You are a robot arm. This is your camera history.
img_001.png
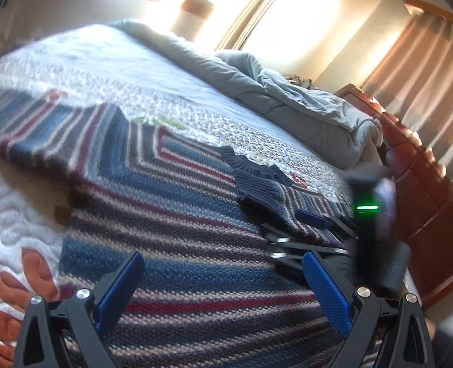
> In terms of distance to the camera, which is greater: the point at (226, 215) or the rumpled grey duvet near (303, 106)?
the rumpled grey duvet near (303, 106)
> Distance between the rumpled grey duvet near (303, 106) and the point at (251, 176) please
approx. 60.7 centimeters
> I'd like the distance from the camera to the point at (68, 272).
approx. 9.9 centimeters
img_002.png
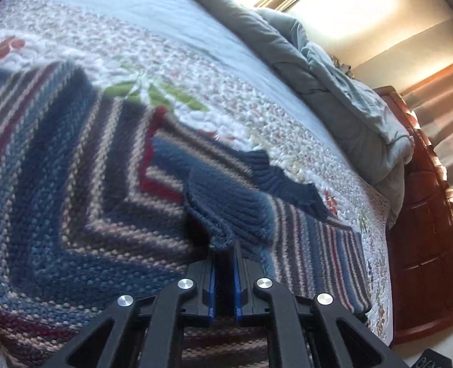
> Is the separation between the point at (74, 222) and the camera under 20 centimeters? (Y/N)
Y
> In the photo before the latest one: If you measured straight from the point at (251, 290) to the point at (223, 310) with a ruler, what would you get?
approx. 4.3 centimeters
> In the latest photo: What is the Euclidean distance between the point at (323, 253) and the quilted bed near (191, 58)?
approx. 38.3 centimeters
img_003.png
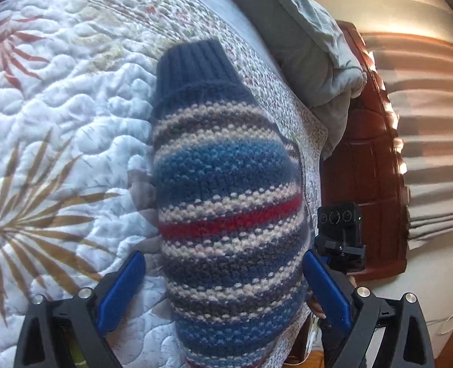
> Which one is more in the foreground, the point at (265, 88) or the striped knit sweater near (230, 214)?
the striped knit sweater near (230, 214)
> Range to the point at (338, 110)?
approx. 69.1 centimeters
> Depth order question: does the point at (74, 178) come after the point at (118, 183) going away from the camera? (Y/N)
N
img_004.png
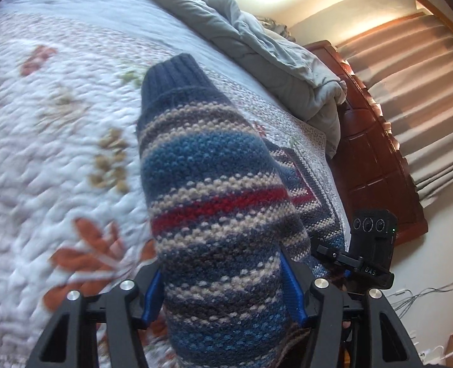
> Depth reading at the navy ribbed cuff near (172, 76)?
approx. 12.5 centimeters
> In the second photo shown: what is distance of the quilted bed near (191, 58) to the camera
approx. 29.8 centimeters
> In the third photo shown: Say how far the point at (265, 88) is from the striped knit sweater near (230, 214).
approx. 33.9 centimeters
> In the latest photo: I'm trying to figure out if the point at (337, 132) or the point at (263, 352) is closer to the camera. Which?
the point at (263, 352)
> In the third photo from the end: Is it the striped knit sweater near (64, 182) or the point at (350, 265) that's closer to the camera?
the striped knit sweater near (64, 182)
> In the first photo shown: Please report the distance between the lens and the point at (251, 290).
approx. 17.8 centimeters
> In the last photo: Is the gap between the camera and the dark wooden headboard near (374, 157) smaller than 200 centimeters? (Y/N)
Y
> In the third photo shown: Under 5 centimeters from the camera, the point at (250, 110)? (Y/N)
N
